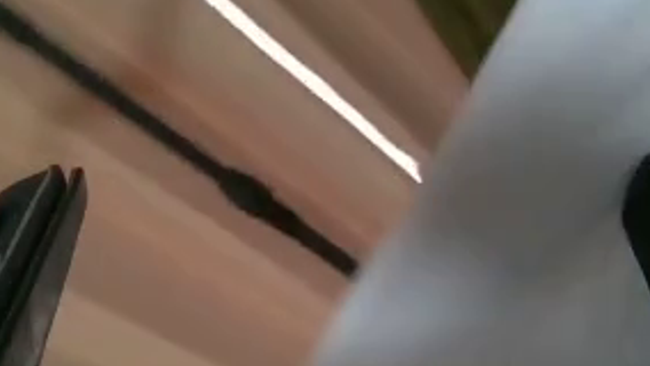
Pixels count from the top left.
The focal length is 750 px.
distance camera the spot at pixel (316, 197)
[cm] 101cm
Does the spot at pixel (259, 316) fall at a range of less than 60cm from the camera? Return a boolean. false
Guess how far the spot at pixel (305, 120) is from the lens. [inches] 37in
